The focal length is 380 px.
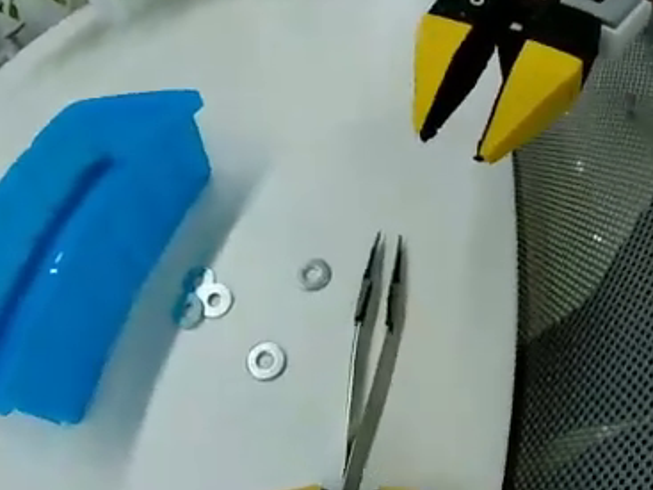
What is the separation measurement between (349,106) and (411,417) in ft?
0.648

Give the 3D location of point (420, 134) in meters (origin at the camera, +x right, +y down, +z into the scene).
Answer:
(0.032, -0.039, 0.125)

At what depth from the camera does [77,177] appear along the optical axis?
21.1 cm

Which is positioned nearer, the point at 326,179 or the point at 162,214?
the point at 162,214

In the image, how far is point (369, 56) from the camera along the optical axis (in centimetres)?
29.1

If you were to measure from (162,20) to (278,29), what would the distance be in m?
0.236

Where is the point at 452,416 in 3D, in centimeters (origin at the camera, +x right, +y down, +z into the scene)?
(4.6, 6.2, 12.2)

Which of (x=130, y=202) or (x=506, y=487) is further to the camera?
(x=130, y=202)

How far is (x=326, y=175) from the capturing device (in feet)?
0.658

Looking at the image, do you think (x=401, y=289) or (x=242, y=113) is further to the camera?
(x=242, y=113)

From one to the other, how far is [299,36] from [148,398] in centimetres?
33.4

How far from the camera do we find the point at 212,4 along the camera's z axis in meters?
0.455

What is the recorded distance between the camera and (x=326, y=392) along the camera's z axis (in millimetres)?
132

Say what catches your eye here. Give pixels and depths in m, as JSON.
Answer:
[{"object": "tweezers", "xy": [356, 432], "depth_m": 0.122}]

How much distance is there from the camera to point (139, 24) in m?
0.460

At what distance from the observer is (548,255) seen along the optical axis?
0.175 meters

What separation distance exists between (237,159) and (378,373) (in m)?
0.147

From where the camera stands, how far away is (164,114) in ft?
0.599
